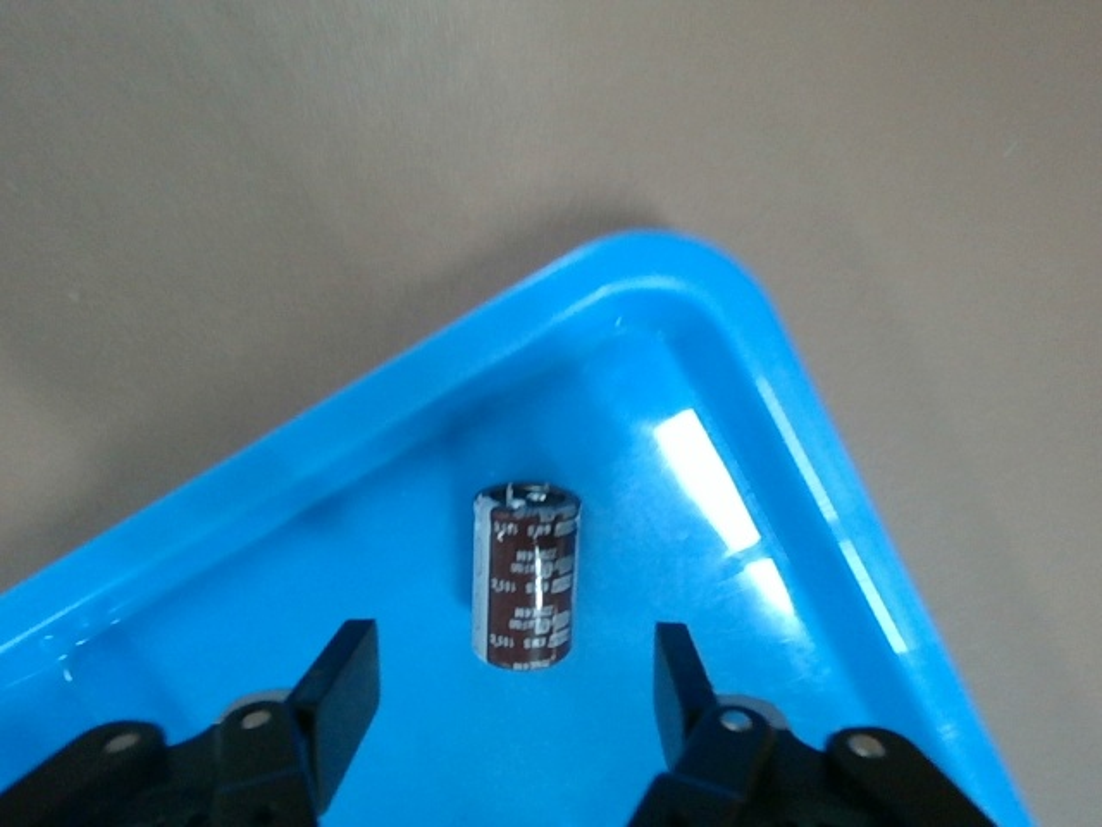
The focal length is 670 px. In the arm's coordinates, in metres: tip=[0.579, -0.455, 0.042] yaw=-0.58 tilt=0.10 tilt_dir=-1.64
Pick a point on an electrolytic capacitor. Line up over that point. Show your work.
Electrolytic capacitor: at (529, 572)
Going straight down, the gripper lands at: (515, 634)
Gap right in the picture ≈ 0.004 m
Gap up in the picture ≈ 0.018 m
Picture right, in the arm's axes = (cos(yaw), sin(yaw)) = (cos(-0.58), sin(-0.58)) = (0.836, -0.548)
Picture up, in the arm's axes = (-sin(yaw), cos(yaw)) = (0.548, 0.836)
Move = gap right × picture right + gap up × picture up = 0.004 × (0.836, -0.548) + 0.018 × (0.548, 0.836) = (0.013, 0.013) m
New position = tip + move = (0.579, -0.455) + (0.013, 0.013) = (0.592, -0.442) m
Distance to move = √(0.013² + 0.013²) = 0.018 m
Lined up to begin with (within 0.02 m)? 0.018 < 0.02, so yes
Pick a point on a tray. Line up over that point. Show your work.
Tray: at (827, 516)
Going straight down, the gripper lands at: (515, 634)
Gap right in the picture ≈ 0.083 m
Gap up in the picture ≈ 0.033 m
Picture right, in the arm's axes = (cos(yaw), sin(yaw)) = (cos(-0.58), sin(-0.58)) = (0.836, -0.548)
Picture up, in the arm's axes = (-sin(yaw), cos(yaw)) = (0.548, 0.836)
Move = gap right × picture right + gap up × picture up = 0.083 × (0.836, -0.548) + 0.033 × (0.548, 0.836) = (0.087, -0.018) m
New position = tip + move = (0.579, -0.455) + (0.087, -0.018) = (0.666, -0.473) m
Distance to move = √(0.087² + (-0.018)²) = 0.089 m
Lined up to begin with (within 0.02 m)? 0.089 ≥ 0.02, so no
